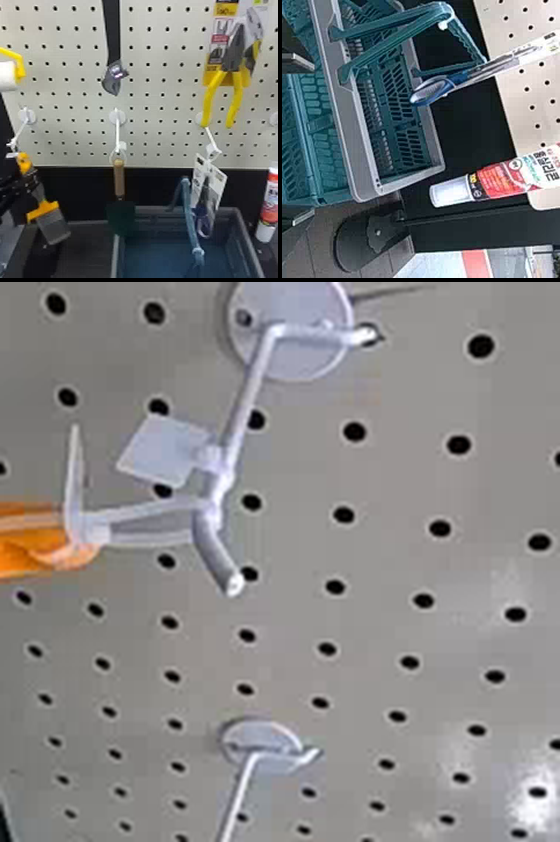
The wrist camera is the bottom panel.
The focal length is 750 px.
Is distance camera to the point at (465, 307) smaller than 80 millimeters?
no
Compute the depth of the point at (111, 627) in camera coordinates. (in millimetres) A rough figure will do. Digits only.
282
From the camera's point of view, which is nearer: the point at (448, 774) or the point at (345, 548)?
point at (345, 548)
